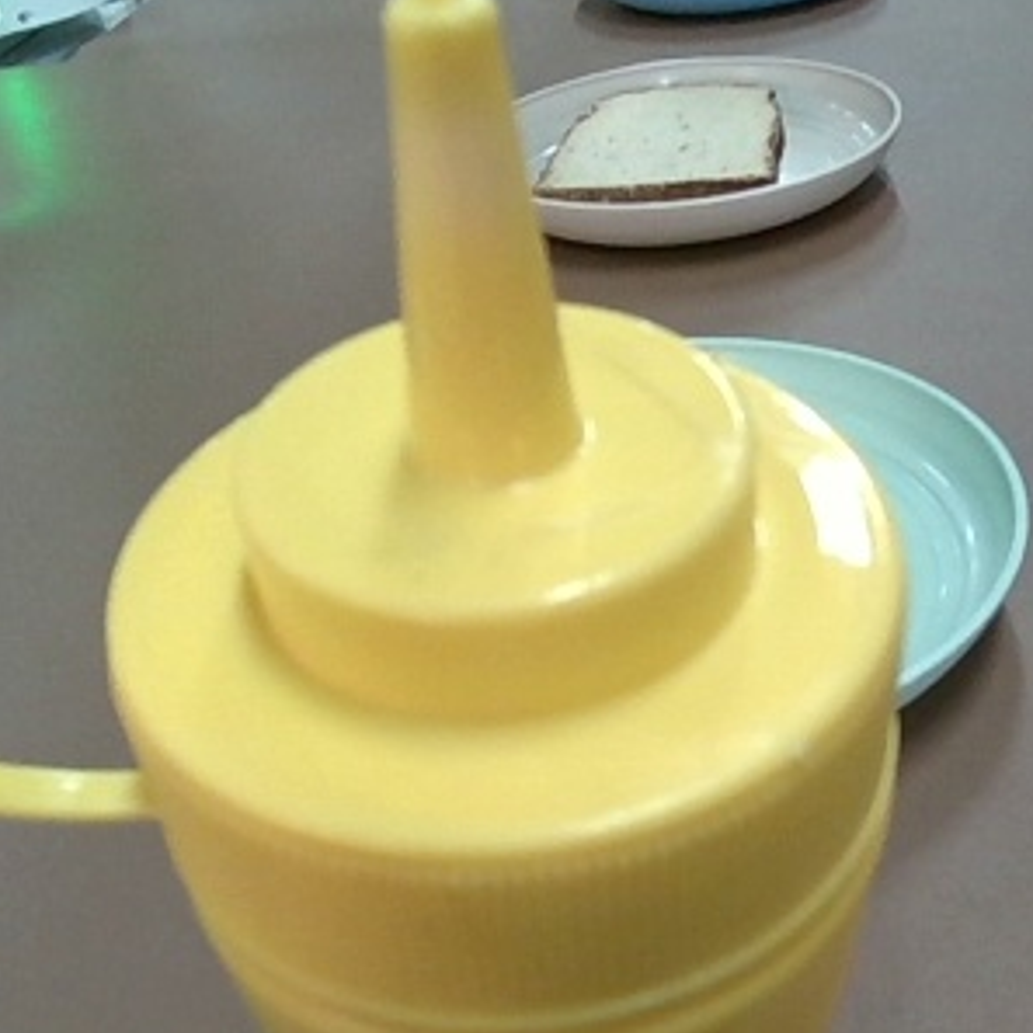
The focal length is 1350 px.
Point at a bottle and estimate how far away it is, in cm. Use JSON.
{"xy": [506, 634], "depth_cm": 8.5}
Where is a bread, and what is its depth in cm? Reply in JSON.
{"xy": [690, 137], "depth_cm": 60.6}
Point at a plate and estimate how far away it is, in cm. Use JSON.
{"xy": [839, 113], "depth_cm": 62.7}
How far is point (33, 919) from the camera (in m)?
0.301
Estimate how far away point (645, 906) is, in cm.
9.0
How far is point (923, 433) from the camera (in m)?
0.396
